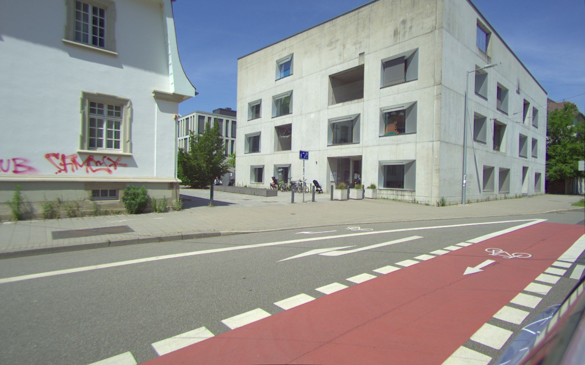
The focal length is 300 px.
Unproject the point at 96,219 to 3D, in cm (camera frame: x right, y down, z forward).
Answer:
(-579, 118, 909)

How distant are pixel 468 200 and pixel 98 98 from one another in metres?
21.8

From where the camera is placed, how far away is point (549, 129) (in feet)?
122

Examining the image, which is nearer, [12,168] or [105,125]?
[12,168]

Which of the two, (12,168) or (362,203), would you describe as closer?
(12,168)

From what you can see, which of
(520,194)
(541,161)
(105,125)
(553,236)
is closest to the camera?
(553,236)

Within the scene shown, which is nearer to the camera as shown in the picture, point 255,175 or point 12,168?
point 12,168

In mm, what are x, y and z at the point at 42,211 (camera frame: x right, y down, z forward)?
(-7259, 929, 8912)

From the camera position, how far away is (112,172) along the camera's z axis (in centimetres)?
1028

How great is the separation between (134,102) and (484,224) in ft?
43.5

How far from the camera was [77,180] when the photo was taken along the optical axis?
9.49 metres

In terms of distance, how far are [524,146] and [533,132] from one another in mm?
2519

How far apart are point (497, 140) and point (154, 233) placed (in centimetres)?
3010

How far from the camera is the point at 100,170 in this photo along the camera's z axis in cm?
1003

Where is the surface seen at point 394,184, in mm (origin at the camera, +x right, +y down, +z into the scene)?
(7780, 378, 22291)

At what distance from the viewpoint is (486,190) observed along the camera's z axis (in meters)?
23.0

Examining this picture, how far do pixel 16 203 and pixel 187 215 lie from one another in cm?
466

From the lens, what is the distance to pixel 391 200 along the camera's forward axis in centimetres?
1942

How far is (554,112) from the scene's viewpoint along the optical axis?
38.8m

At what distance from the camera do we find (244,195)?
21.8 meters

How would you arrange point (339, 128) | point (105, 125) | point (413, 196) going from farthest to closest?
point (339, 128) > point (413, 196) > point (105, 125)

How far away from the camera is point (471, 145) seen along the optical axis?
68.8 ft

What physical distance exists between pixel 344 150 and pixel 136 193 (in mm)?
16409
